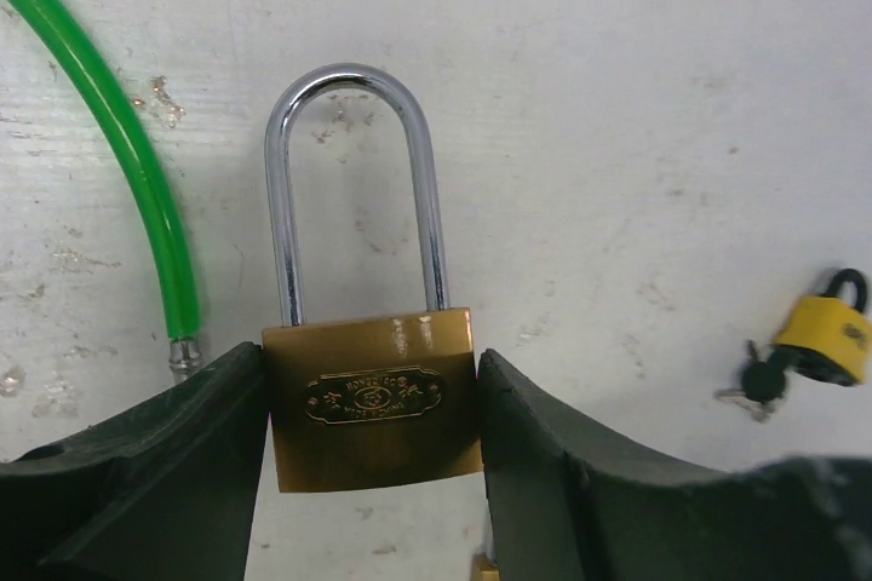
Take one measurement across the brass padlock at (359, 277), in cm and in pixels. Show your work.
True size ≈ 11.5 cm
Edges: (335, 66), (384, 485)
Size in pixels = √((384 - 335)² + (485 - 66)²) = 422 px
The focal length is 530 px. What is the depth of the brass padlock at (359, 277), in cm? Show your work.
Distance = focal length · true size / size in pixels = 530 · 11.5 / 422 = 14.4 cm
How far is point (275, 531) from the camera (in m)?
0.219
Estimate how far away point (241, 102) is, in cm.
18.1
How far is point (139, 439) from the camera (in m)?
0.081
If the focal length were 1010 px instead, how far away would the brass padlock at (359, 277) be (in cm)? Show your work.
Distance = focal length · true size / size in pixels = 1010 · 11.5 / 422 = 27.5 cm
